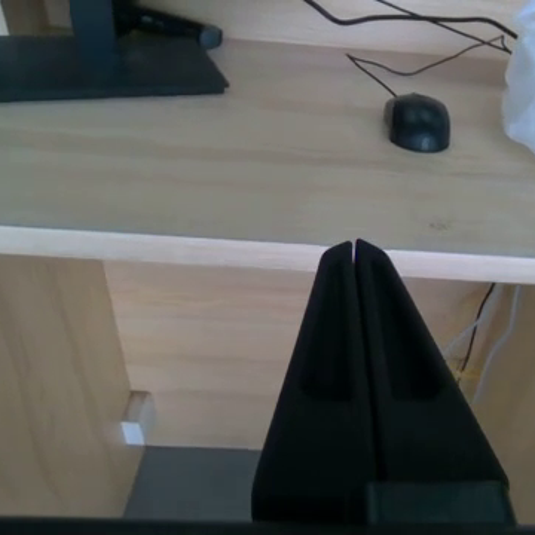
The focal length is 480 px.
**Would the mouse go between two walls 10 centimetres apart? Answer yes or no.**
Yes.

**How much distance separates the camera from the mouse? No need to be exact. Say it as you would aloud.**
Forty centimetres.

